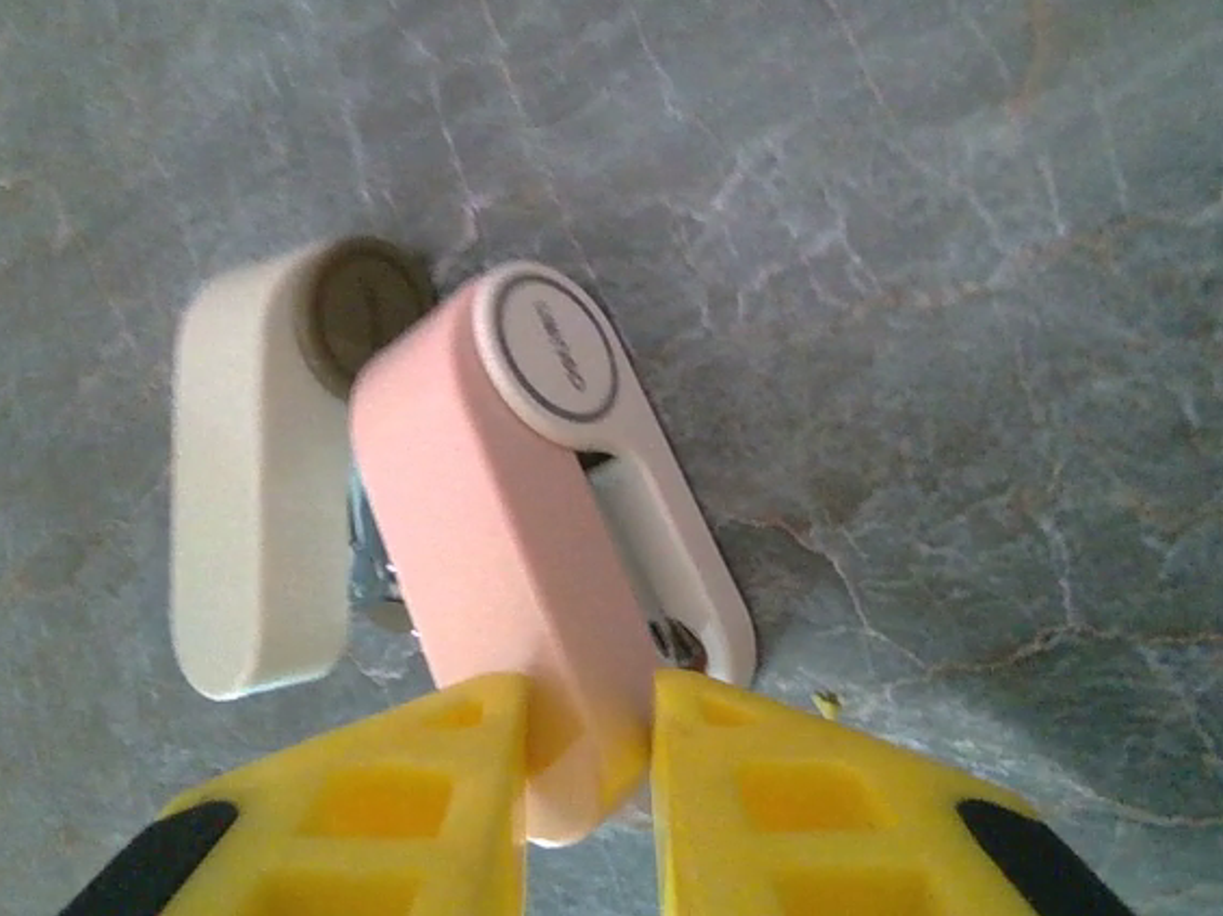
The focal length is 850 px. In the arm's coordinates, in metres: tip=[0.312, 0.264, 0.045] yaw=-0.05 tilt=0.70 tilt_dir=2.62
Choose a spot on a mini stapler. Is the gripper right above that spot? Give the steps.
Mini stapler: at (501, 531)
Where the gripper would land: (598, 709)
Gap right in the image ≈ -0.009 m
Gap up in the image ≈ 0.020 m
Image right, in the arm's axes = (cos(yaw), sin(yaw)) = (cos(-0.05), sin(-0.05)) = (0.999, -0.050)
Image up, in the arm's axes = (-sin(yaw), cos(yaw)) = (0.050, 0.999)
Move = gap right × image right + gap up × image up = -0.009 × (0.999, -0.050) + 0.020 × (0.050, 0.999) = (-0.008, 0.020) m
Goal = tip + move = (0.312, 0.264) + (-0.008, 0.020) = (0.304, 0.284) m
Length of the move = √((-0.008)² + 0.020²) = 0.022 m
Lined up (within 0.02 m)? 0.022 ≥ 0.02, so no
